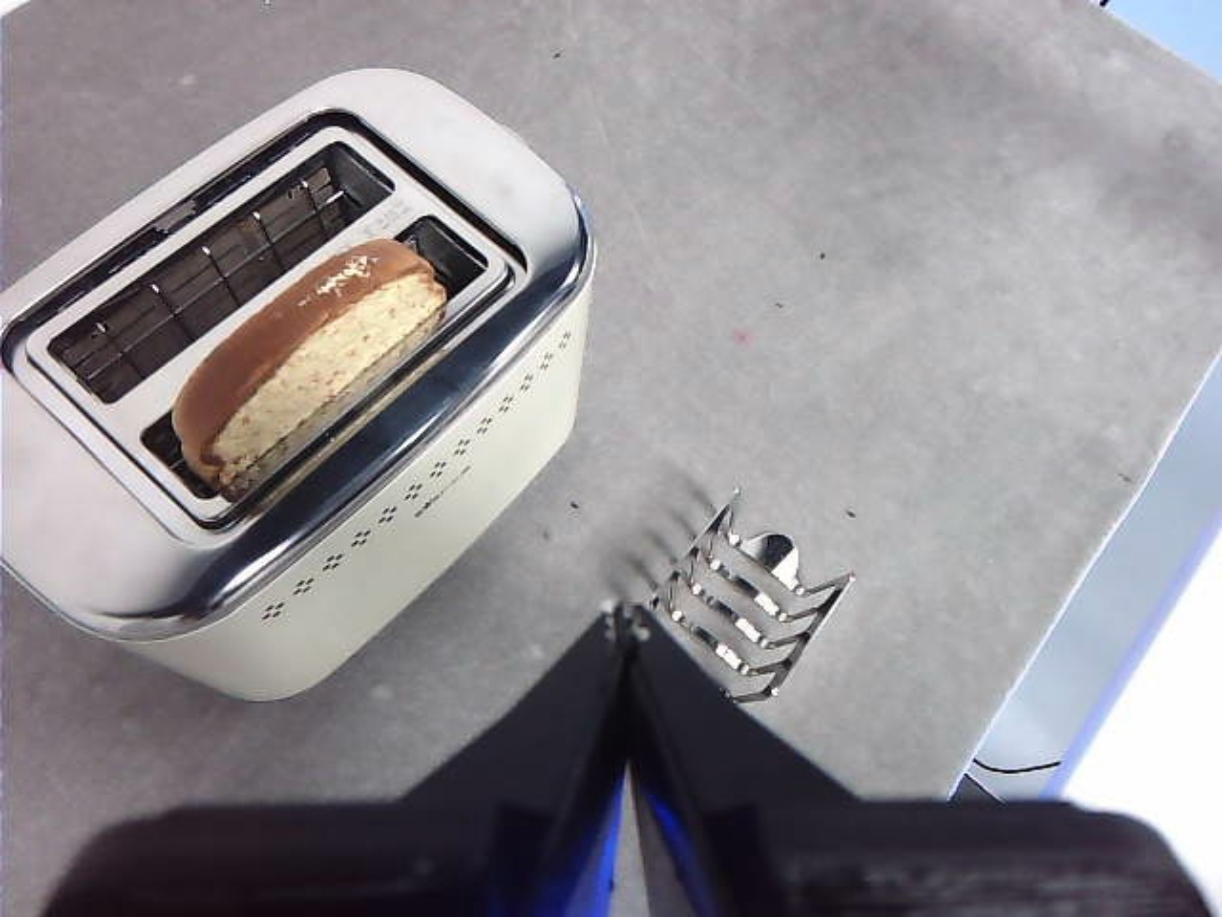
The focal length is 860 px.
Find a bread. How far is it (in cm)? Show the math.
Position in the image: (277, 381)
Opposite edges: (183, 456), (426, 261)
Span in the image = √((426 - 183)² + (456 - 261)²) = 312 px
Actual span ≈ 10.2 cm
Distance from the camera = focal length × actual span / span in the image = 860 × 10.2 / 312 = 28.1 cm
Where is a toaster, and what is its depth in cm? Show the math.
Position in the image: (256, 591)
Opposite edges: (41, 597), (533, 154)
Span in the image = √((533 - 41)² + (597 - 154)²) = 662 px
Actual span ≈ 24.9 cm
Distance from the camera = focal length × actual span / span in the image = 860 × 24.9 / 662 = 32.3 cm
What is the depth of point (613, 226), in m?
0.585
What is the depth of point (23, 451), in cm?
30.5
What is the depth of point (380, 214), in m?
0.354
